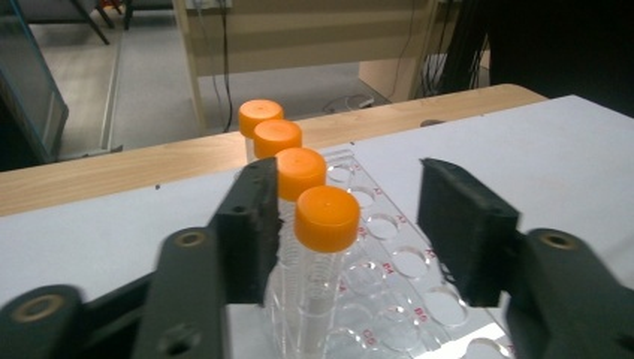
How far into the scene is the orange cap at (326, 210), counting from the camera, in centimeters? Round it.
It's about 10 centimeters away.
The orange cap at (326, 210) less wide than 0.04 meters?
yes
